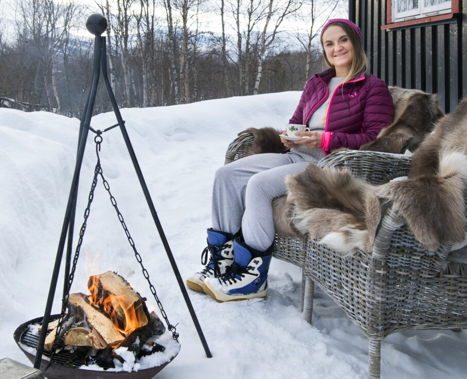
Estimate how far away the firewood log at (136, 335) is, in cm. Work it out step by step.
Edges: (160, 319), (119, 360)
Physical span ≈ 19.6 cm
Span in the image = √((160 - 119)² + (360 - 319)²) = 58 px
Focal length ≈ 400 px
Depth = focal length × physical span / span in the image = 400 × 19.6 / 58 = 135.2 cm
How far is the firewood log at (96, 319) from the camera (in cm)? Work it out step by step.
Edges: (70, 294), (120, 342)
Physical span ≈ 22.9 cm
Span in the image = √((120 - 70)² + (342 - 294)²) = 69 px
Depth = focal length × physical span / span in the image = 400 × 22.9 / 69 = 132.8 cm
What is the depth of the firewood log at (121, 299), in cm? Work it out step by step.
Edges: (93, 275), (142, 327)
Physical span ≈ 24.3 cm
Span in the image = √((142 - 93)² + (327 - 275)²) = 71 px
Depth = focal length × physical span / span in the image = 400 × 24.3 / 71 = 136.9 cm
